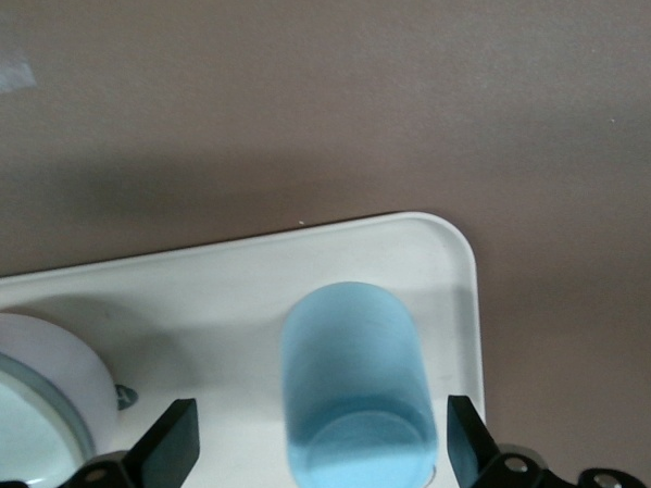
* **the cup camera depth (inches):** 5.7
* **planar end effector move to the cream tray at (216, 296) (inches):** left by 2.3 and up by 1.2
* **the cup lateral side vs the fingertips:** right
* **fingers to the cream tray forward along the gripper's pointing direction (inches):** 2.2
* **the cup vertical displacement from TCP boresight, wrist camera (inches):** up by 0.5
